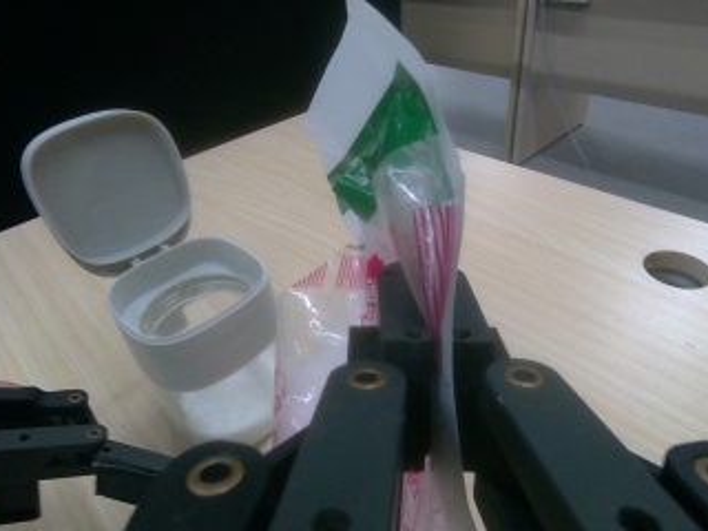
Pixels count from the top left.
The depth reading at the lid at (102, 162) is 24.3 cm.
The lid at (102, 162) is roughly 7.5 cm across.
